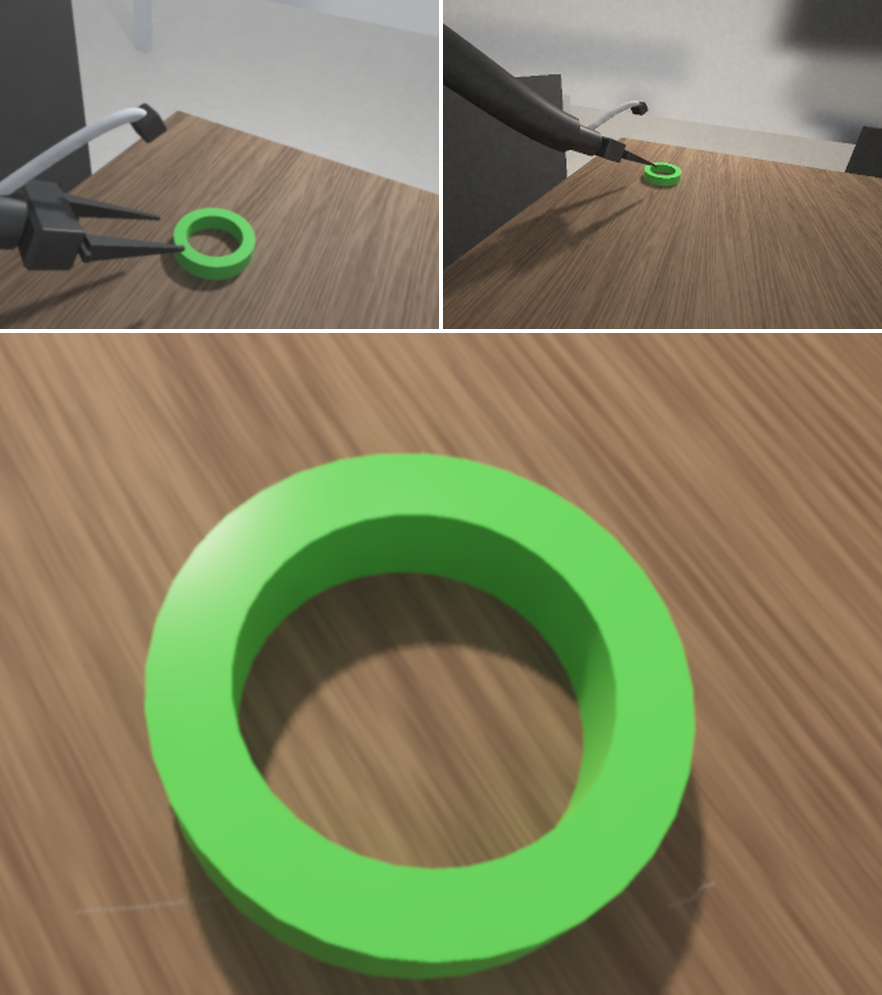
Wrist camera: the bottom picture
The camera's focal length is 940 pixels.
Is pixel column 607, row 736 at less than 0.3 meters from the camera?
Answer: yes
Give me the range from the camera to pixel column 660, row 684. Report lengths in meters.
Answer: Pixel column 660, row 684 sits 0.190 meters from the camera.
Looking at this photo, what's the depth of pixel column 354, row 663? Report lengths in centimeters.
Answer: From where the picture was taken, pixel column 354, row 663 is about 20.9 centimeters away.
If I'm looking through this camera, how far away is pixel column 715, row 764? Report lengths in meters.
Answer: The distance between the lens and pixel column 715, row 764 is 0.211 meters.
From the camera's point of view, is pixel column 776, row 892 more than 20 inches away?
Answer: no
